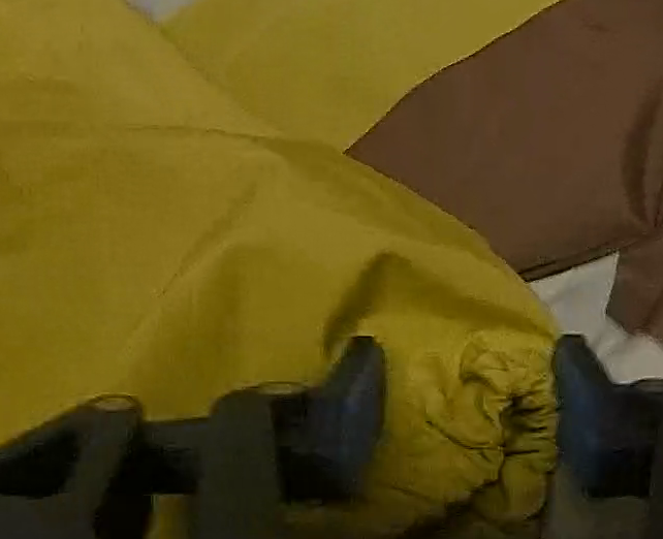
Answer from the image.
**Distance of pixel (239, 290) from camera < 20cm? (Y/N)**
Y

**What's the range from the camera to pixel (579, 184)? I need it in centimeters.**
20.6cm

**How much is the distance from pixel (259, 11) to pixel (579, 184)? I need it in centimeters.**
16.4cm

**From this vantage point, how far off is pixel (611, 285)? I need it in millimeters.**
194mm

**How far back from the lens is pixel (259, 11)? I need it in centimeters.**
30.5cm

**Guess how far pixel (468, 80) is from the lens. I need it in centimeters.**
25.5cm

